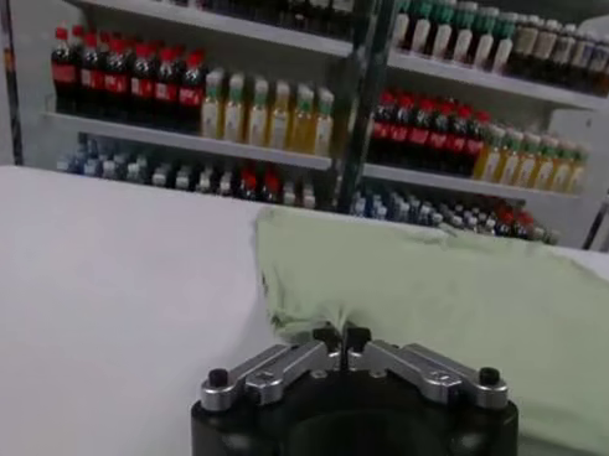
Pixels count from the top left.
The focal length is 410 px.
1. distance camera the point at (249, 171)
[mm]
About 1481 mm.
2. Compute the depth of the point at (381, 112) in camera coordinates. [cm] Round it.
Somewhere near 135 cm.
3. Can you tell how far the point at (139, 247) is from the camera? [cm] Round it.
The depth is 48 cm.
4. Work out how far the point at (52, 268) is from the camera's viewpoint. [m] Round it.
I'd say 0.42 m.
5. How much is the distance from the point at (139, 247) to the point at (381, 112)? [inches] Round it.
approx 42 in
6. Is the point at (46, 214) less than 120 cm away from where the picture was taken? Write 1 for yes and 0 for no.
1
